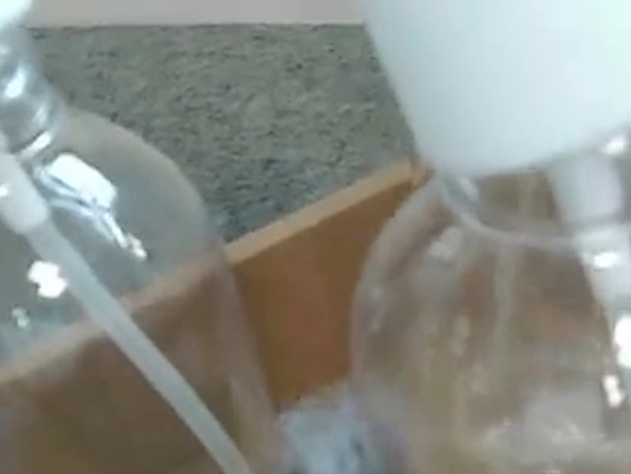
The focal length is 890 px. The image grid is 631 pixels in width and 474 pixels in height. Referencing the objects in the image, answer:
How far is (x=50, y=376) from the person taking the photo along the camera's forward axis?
3.62 inches

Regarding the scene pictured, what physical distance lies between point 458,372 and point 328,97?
0.697 feet

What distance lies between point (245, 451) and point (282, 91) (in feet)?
0.661

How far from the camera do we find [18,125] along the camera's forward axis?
0.281 ft

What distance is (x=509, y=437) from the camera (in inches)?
3.42

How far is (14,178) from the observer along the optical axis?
0.283 ft

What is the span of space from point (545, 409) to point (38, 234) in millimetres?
52

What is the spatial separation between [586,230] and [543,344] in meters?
0.012

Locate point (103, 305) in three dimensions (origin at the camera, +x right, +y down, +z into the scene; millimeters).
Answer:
(-21, 7, 92)

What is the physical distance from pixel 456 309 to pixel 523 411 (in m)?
0.012

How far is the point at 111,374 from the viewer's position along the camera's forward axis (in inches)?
3.76

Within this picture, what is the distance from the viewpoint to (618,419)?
0.280 ft

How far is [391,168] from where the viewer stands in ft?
0.589

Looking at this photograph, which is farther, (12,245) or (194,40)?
(194,40)

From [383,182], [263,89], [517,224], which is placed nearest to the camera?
[517,224]

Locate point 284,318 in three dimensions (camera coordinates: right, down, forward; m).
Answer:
(-0.006, 0.016, 0.179)

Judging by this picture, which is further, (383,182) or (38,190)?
(383,182)

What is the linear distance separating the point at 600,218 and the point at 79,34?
31.2 cm

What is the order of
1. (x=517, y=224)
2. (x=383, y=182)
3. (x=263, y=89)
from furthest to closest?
(x=263, y=89), (x=383, y=182), (x=517, y=224)

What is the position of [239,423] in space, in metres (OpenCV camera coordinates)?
(-0.009, 0.023, 0.110)

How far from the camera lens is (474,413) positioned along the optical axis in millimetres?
88

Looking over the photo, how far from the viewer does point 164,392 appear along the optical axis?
0.328 feet
